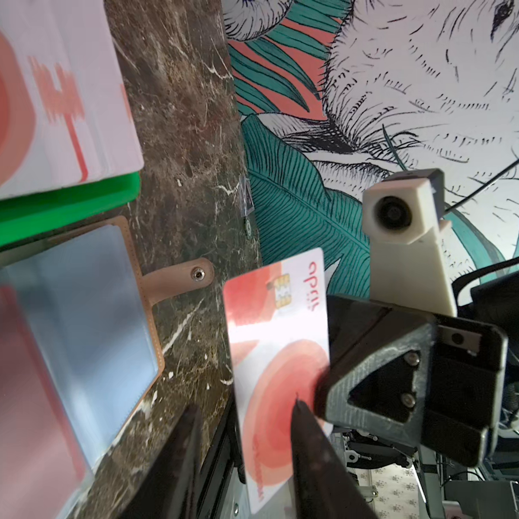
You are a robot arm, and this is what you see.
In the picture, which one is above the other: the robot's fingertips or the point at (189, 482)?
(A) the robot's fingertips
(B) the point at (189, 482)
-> A
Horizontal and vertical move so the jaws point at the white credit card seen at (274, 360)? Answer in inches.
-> 0.4 inches to the right; 0.4 inches up
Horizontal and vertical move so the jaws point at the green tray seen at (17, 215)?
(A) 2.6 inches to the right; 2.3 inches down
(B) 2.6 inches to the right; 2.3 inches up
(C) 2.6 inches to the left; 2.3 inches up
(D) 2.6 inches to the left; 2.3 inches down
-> C
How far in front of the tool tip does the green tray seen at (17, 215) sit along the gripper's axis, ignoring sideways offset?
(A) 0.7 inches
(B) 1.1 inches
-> A
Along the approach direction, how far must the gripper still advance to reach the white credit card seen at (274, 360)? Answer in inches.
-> 0.5 inches
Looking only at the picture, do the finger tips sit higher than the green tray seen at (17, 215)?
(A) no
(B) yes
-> A
